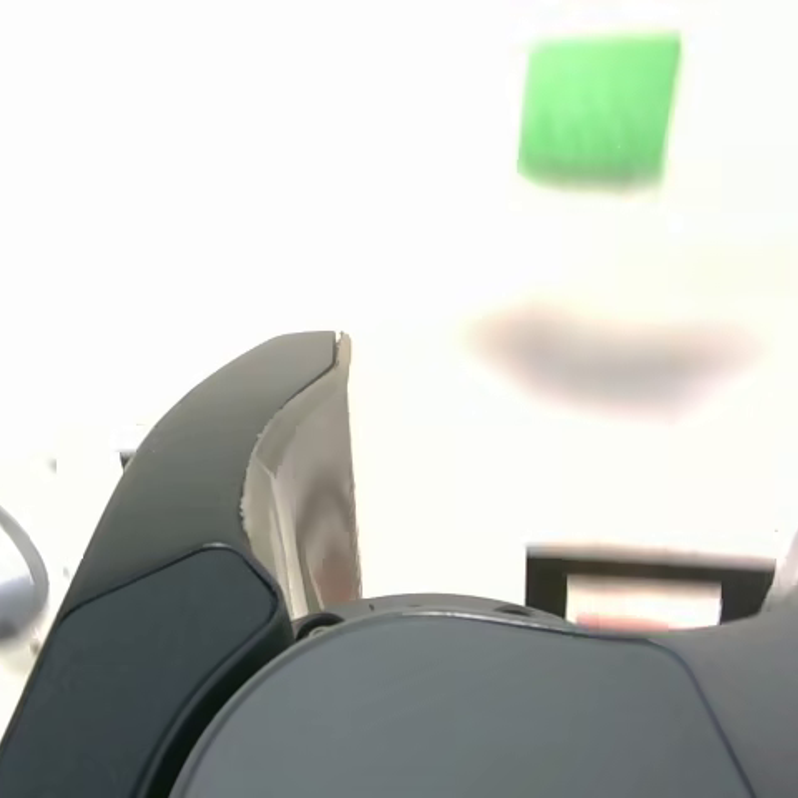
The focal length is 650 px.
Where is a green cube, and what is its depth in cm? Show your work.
Position in the image: (599, 108)
Edges: (522, 101), (670, 114)
Size in pixels = √((670 − 522)² + (114 − 101)²) = 149 px
Physical size ≈ 4.7 cm
Depth = focal length × physical size ÷ size in pixels = 650 × 4.7 ÷ 149 = 20.5 cm
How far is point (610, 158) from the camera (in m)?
0.22
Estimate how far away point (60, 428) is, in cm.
31.9
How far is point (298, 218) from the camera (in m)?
0.25
